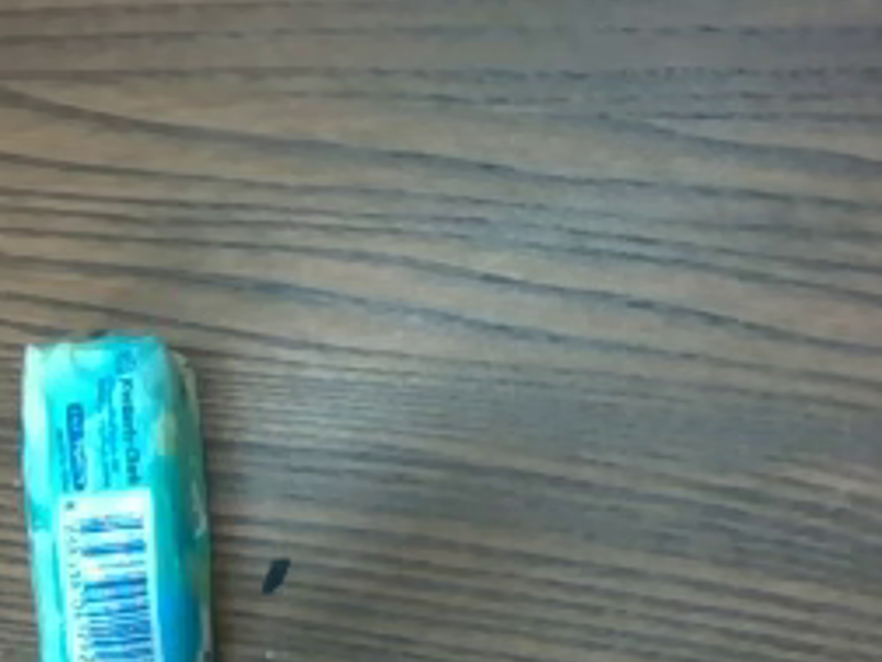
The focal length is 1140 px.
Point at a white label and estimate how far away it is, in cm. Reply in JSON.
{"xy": [106, 555], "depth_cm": 19.1}
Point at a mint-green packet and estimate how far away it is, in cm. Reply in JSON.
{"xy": [117, 439], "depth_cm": 19.1}
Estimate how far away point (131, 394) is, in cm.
19.2
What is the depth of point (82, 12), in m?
0.24
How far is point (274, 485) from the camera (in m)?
0.24
